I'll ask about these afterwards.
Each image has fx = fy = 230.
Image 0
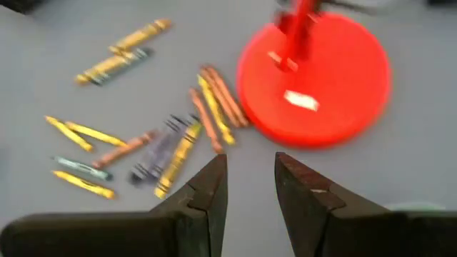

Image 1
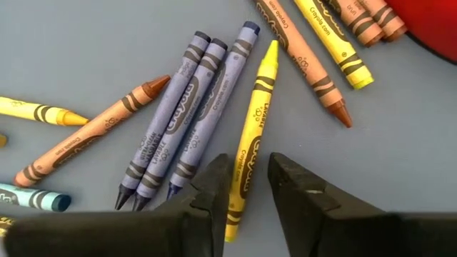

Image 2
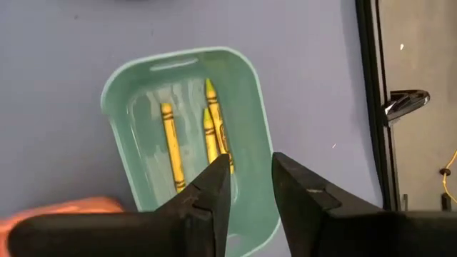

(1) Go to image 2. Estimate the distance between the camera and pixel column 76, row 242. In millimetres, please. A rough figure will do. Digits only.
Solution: 37
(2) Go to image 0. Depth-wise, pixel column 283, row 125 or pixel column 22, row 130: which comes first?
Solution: pixel column 283, row 125
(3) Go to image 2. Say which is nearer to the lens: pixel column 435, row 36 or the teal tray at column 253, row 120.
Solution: teal tray at column 253, row 120
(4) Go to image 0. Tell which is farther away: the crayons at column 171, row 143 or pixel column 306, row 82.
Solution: crayons at column 171, row 143
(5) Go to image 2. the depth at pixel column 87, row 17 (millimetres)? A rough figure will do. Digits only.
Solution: 172
